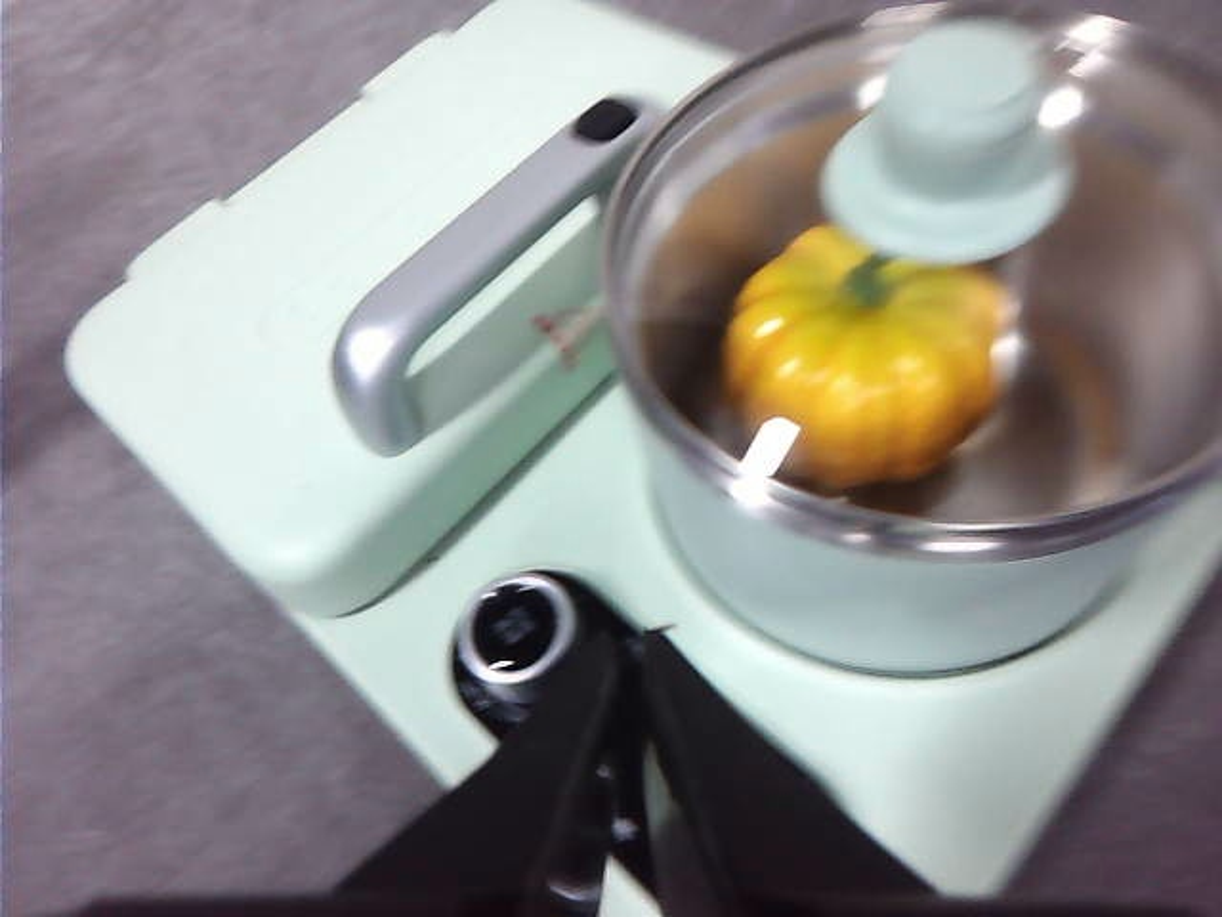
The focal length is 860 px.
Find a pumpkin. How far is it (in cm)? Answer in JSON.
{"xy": [871, 365], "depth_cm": 23.8}
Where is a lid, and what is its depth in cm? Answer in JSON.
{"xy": [951, 142], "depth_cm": 16.8}
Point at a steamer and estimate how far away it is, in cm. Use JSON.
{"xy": [860, 583], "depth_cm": 19.2}
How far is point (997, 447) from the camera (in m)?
0.27
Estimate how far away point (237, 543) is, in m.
0.27
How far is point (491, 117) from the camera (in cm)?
35.0
